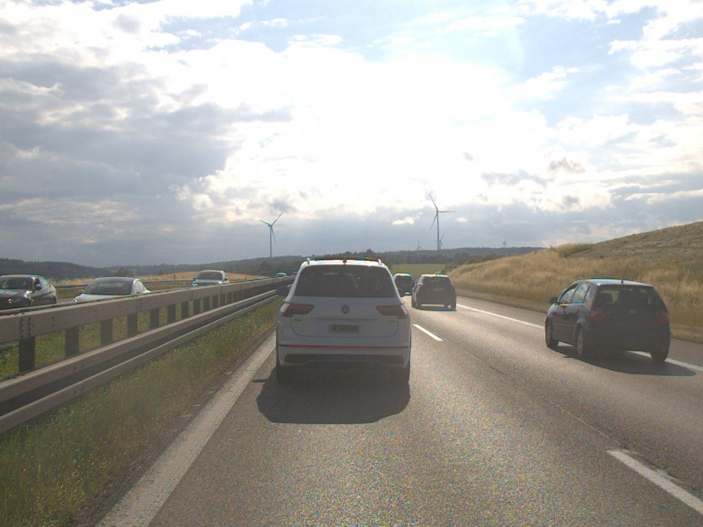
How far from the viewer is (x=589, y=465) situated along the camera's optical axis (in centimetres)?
702

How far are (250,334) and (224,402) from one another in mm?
8523

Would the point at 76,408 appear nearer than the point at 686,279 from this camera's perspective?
Yes

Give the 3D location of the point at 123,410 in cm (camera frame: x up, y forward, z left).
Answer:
(-123, 759, 201)

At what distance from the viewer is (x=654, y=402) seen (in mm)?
10400

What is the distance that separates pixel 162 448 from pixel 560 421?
406cm

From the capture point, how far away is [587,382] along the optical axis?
1216 cm

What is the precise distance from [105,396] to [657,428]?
5381 mm

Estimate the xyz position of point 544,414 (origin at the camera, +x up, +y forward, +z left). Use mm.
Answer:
(-1566, 9354, -2095)

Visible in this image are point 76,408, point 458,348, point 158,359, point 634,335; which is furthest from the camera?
point 458,348

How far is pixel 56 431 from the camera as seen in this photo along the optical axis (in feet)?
20.8

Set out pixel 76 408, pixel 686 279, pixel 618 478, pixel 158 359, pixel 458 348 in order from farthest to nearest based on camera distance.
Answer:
1. pixel 686 279
2. pixel 458 348
3. pixel 158 359
4. pixel 76 408
5. pixel 618 478

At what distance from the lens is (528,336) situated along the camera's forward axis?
70.9 ft

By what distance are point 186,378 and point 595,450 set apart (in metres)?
5.00

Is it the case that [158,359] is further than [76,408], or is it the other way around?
[158,359]

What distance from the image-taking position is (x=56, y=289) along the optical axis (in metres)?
31.5

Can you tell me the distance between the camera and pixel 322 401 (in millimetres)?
10219

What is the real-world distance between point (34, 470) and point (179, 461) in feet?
5.54

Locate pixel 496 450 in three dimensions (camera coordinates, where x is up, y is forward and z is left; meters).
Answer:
(-1.56, 7.51, -1.27)

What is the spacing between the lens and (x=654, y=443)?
781 centimetres

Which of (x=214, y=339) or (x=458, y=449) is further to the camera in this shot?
(x=214, y=339)

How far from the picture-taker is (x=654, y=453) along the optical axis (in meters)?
7.40

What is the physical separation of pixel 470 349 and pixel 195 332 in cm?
619
